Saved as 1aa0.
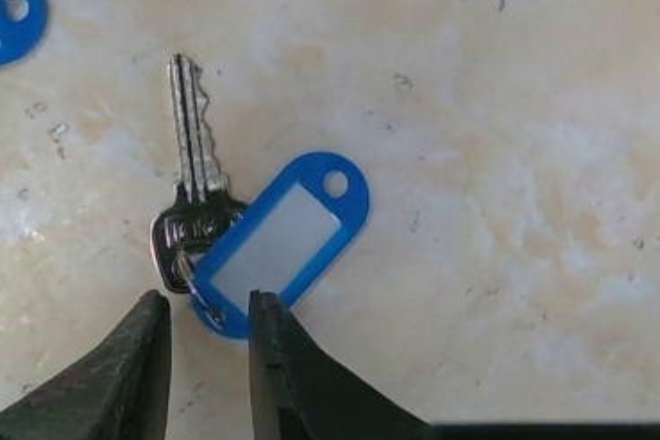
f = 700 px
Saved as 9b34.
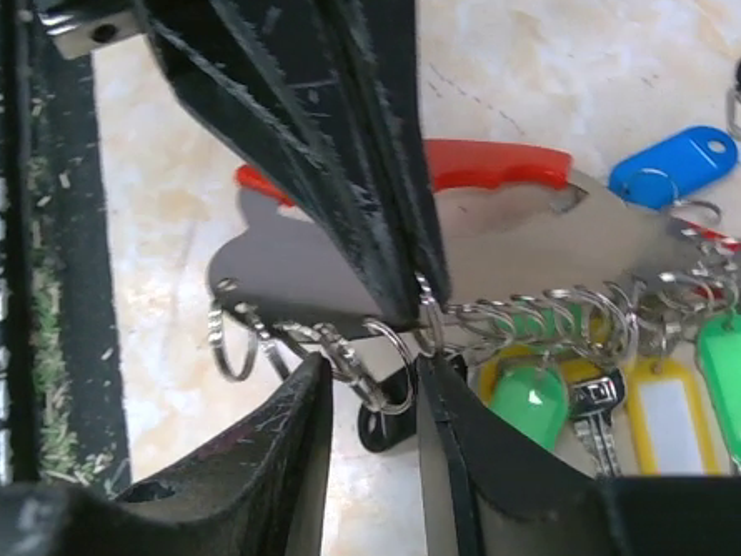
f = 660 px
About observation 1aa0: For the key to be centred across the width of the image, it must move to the right.
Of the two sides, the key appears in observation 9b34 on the right.
